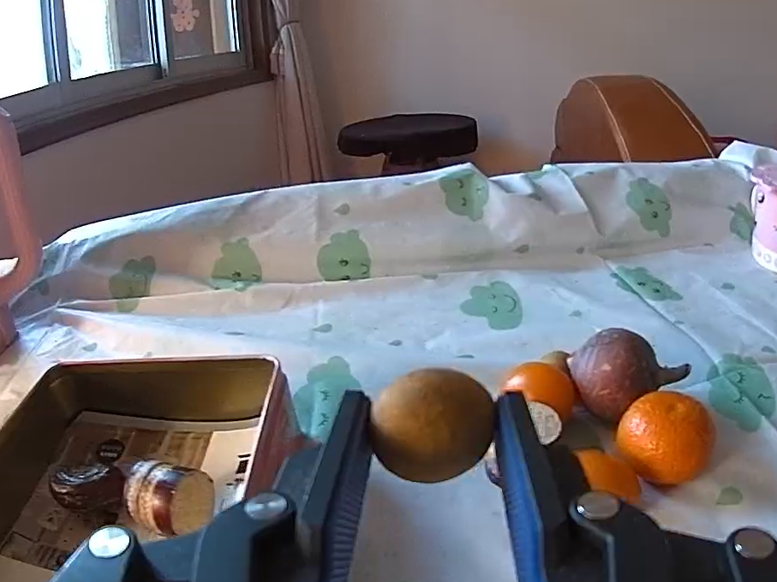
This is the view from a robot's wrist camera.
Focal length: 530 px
Which way does the purplish fruit at (613, 377) slide in the picture if it's pulled away from the round brown-green fruit at (431, 423), right or left?
Answer:
right
In standard image pixel coordinates, would the check x(the dark fruit at (82, 484)) < x(the round brown-green fruit at (431, 423)) pass?
Answer:
yes
With focus locked on the round brown-green fruit at (431, 423), does the dark fruit at (82, 484) sit behind the focus or in front of the focus?
Answer:
behind the focus
If the image is rotated 180 degrees, which side of the purplish fruit at (613, 377) does the dark fruit at (82, 484) end up on: left or right?
Answer:
right
